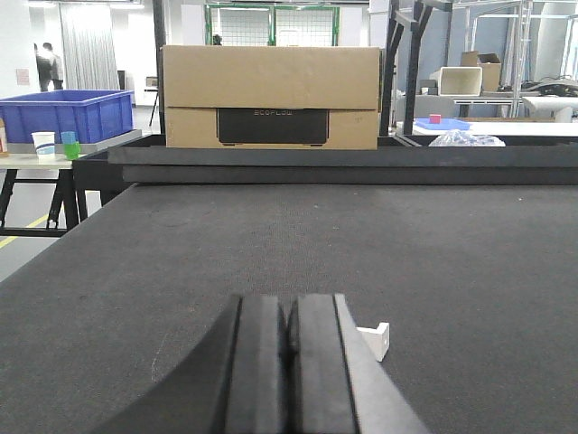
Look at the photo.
**Question:** Depth comparison between the spot at pixel (78, 150) and the spot at pixel (331, 182): which is farther?
**Answer:** spot at pixel (78, 150)

**Question:** Any idea how far the spot at pixel (498, 286) is from the spot at pixel (64, 120)? Measure in cm. Leave out the unit.
**Answer:** 139

**Question:** does the spot at pixel (49, 109) sit closer to the lens than the spot at pixel (153, 156) does
(yes/no)
**Answer:** No

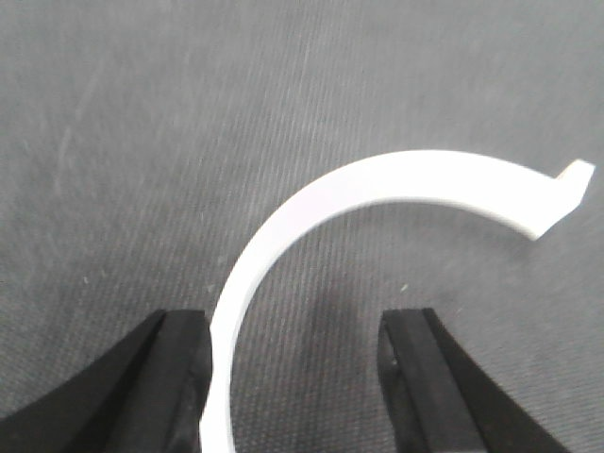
**Question:** Any idea how far the spot at pixel (344, 201) is from the spot at pixel (588, 366)? Measure in cm. Leave out the unit.
**Answer:** 11

